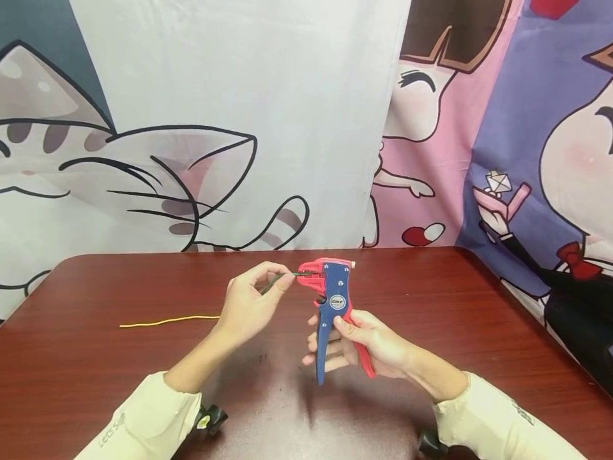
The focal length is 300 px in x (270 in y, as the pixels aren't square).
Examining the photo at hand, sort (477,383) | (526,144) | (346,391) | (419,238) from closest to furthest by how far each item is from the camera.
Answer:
1. (477,383)
2. (346,391)
3. (526,144)
4. (419,238)

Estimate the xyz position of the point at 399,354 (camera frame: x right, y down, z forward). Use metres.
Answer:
(0.109, 0.160, 0.343)

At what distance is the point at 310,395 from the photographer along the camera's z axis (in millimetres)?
444

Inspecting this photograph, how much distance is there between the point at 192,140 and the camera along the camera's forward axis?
567 mm

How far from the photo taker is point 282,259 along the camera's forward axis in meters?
0.731

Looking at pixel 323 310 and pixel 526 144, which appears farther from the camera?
pixel 526 144

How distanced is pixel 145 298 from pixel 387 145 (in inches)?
23.89

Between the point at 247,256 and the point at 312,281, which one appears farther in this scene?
the point at 247,256

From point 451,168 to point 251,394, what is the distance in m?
0.633

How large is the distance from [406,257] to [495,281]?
0.210 metres

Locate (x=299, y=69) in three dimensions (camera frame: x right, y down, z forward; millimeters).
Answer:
(-12, -301, 504)

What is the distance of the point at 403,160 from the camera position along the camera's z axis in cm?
65.0

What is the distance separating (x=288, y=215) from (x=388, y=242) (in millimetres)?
282

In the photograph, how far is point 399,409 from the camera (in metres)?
0.439

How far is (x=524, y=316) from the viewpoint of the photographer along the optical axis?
1.951ft

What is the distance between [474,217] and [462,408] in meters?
0.519

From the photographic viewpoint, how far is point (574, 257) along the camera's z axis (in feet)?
1.505

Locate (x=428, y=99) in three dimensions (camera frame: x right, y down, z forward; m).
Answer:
(0.237, -0.282, 0.573)

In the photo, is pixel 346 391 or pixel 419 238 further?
pixel 419 238

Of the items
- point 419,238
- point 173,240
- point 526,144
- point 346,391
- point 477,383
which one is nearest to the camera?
point 477,383

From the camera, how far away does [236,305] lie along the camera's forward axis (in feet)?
1.190

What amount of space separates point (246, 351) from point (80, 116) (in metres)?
0.523

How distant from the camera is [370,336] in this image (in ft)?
1.133
